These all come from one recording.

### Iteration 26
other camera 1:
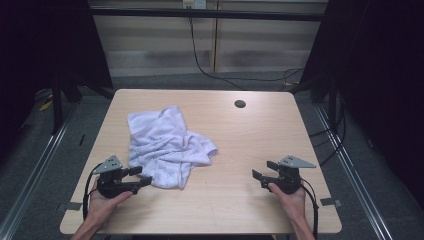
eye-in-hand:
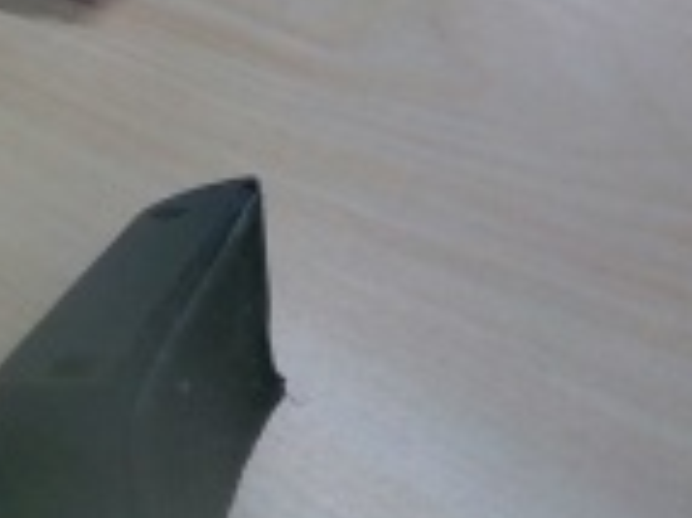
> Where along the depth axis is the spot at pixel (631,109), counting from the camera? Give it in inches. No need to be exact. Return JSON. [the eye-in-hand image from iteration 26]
{"estimate_in": 7}
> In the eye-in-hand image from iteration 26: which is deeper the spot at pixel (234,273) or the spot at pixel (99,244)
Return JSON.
{"estimate": "spot at pixel (99,244)"}

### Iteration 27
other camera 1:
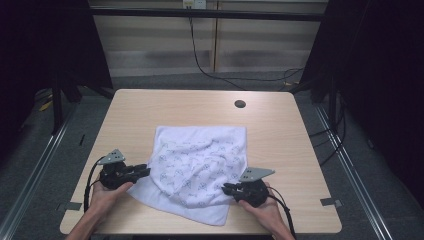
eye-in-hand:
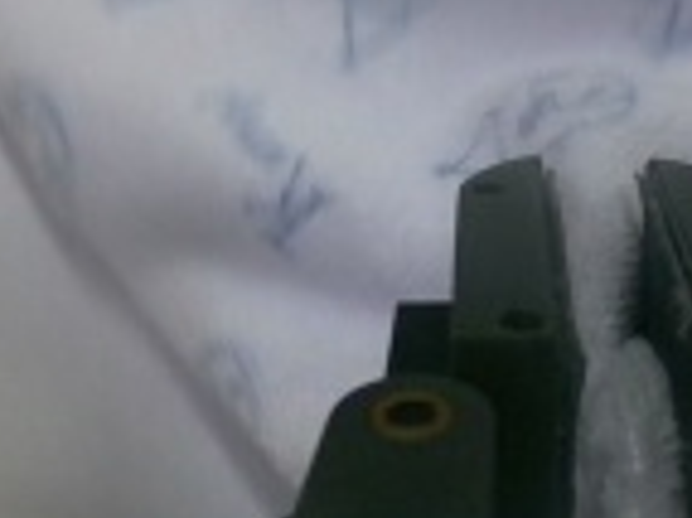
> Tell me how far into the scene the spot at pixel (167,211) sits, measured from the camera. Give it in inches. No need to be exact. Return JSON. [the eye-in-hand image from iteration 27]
{"estimate_in": 6}
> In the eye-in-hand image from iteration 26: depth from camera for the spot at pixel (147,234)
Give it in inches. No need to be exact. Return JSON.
{"estimate_in": 4}
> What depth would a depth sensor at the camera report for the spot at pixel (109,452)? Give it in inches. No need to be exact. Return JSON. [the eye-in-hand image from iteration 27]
{"estimate_in": 6}
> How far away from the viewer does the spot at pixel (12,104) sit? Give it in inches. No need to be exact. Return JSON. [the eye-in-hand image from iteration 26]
{"estimate_in": 9}
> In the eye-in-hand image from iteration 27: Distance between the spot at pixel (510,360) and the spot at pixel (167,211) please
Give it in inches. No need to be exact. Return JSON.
{"estimate_in": 3}
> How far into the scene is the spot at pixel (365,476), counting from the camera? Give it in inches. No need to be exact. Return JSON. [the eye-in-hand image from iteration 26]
{"estimate_in": 6}
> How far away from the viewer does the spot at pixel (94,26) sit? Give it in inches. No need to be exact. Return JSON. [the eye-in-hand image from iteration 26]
{"estimate_in": 9}
